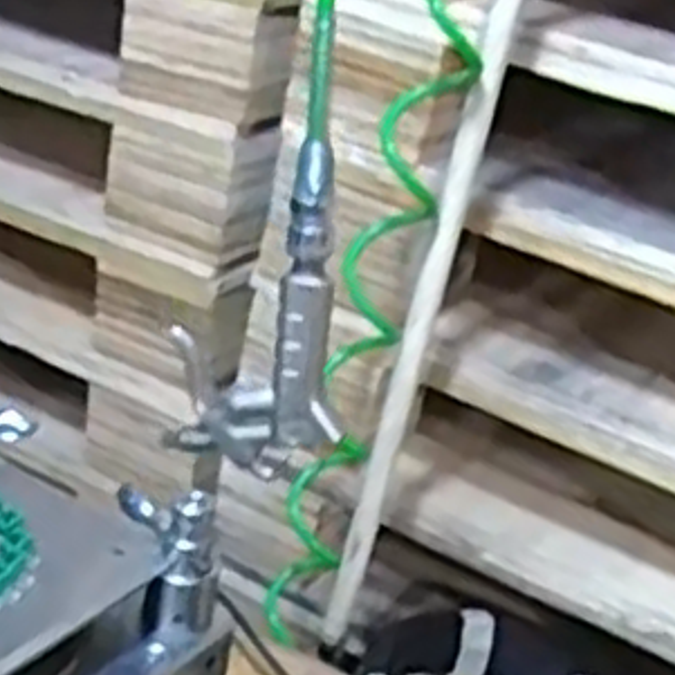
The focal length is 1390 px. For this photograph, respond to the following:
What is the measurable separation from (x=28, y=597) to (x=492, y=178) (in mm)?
538

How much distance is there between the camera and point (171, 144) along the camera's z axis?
3.692 ft

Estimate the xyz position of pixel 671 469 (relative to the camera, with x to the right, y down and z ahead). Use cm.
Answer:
(22.9, 9.1, 97.1)

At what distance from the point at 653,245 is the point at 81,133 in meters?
0.518

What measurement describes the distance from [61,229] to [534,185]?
1.381ft

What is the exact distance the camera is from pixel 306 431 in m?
0.709

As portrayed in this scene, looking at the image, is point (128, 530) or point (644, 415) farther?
point (644, 415)

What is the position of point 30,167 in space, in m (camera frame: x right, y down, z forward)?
(-0.279, -0.155, 1.253)

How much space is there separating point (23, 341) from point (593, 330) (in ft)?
1.757

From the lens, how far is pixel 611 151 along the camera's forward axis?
3.844 feet

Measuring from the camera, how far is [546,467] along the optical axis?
1.213 metres

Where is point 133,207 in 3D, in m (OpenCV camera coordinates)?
(-0.172, -0.110, 1.167)

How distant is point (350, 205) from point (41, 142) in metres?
0.391

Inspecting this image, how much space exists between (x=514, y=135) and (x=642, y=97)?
10.18 inches

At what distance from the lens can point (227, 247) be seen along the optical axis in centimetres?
113.3

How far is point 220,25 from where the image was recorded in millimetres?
1096

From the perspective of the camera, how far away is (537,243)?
3.200 feet

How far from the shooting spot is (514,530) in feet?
3.523

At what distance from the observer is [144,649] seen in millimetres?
634
